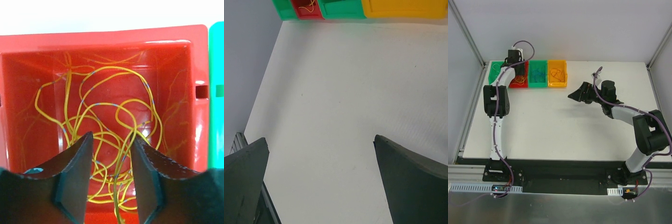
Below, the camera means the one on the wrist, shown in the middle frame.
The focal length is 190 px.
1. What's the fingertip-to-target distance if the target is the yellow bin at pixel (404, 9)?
About 20.5 centimetres.
